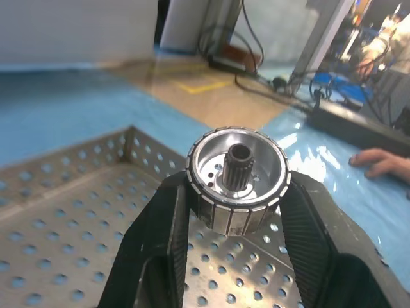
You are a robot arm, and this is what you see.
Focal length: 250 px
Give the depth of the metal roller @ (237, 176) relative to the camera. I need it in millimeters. 86 mm from the camera.
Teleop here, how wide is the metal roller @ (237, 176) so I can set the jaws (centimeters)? About 4 cm.
